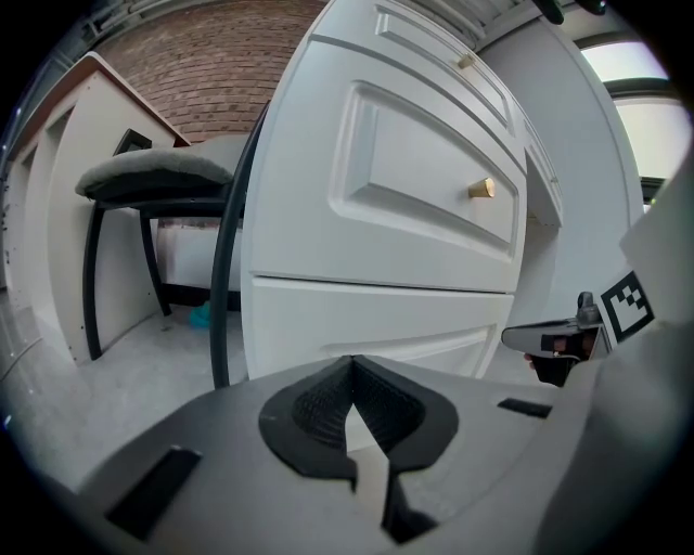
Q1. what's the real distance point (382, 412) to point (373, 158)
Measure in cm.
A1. 16.6 cm

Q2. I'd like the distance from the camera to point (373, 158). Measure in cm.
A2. 10.5 cm

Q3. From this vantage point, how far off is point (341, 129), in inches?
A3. 3.7 in

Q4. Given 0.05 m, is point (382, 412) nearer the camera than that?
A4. no

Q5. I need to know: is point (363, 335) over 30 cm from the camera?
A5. no

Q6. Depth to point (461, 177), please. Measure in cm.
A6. 13.3 cm

